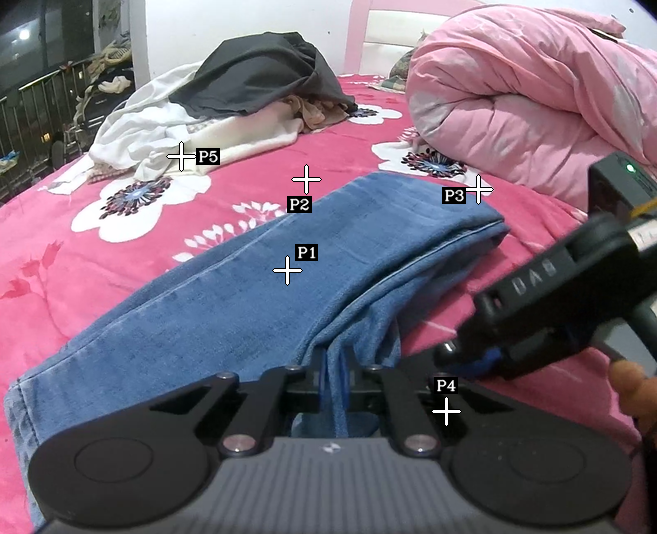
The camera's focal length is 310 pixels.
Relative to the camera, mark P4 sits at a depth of 74 millimetres.
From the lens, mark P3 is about 410 millimetres away.
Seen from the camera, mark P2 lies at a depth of 407 millimetres.
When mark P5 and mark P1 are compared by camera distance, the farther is mark P5.
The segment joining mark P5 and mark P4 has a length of 526 millimetres.
